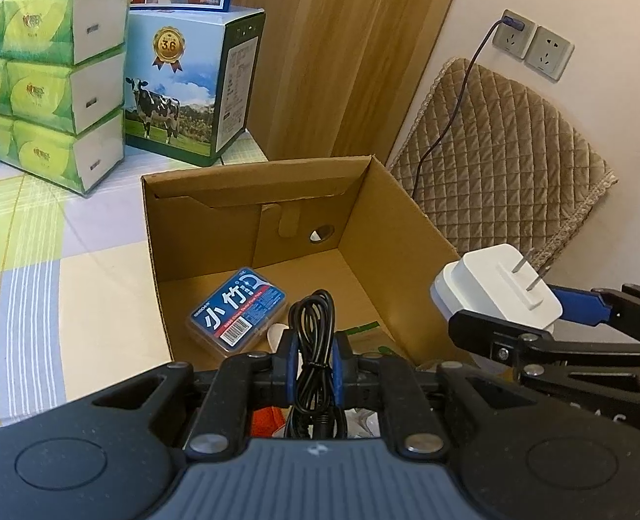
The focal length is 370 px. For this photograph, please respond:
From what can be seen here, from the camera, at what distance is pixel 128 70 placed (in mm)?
380

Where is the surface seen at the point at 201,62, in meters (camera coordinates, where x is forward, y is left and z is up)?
(0.364, 0.137, 0.229)

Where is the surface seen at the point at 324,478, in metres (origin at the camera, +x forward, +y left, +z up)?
(0.052, -0.001, -0.036)

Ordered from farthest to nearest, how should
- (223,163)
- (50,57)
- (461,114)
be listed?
(461,114) > (223,163) > (50,57)

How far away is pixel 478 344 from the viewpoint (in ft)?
0.505

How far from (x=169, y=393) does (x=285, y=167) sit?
0.246m

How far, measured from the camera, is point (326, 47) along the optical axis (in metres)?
0.608

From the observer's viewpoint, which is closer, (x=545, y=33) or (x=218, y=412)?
(x=218, y=412)

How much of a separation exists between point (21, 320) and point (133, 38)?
34.7cm

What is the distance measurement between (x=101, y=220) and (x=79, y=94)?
14.8 centimetres

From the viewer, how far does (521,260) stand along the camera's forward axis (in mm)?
171

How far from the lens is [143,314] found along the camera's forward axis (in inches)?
12.33

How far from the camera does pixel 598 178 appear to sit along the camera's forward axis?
0.464 m

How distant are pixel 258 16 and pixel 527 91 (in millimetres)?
491

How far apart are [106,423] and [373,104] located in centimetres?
84.2

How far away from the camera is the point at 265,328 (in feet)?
1.024

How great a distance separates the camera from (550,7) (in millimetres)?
467

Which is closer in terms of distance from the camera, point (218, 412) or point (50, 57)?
point (218, 412)

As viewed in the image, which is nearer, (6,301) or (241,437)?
(241,437)

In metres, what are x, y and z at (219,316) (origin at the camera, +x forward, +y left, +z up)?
(0.296, 0.084, -0.047)

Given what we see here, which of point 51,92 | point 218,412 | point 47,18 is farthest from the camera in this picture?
point 51,92

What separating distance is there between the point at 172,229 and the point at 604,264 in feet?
2.320

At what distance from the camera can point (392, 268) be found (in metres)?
0.347
